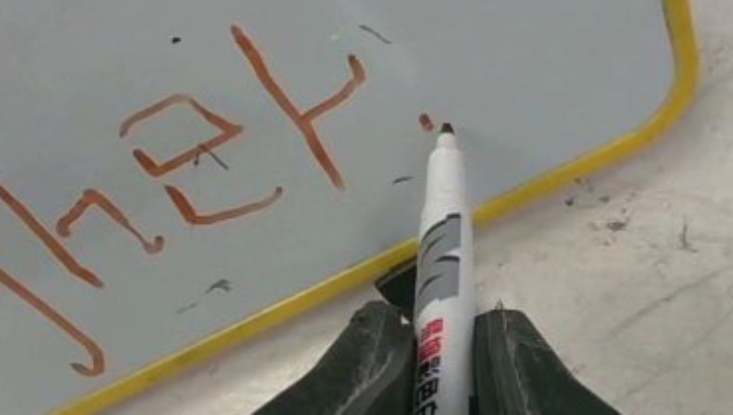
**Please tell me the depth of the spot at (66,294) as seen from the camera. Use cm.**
21.1 cm.

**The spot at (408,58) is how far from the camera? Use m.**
0.188 m.

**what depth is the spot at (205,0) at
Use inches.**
6.8 in.

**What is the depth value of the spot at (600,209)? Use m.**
0.234 m.

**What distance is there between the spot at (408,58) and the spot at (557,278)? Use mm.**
79 mm.

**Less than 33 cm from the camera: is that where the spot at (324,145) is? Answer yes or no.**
Yes.

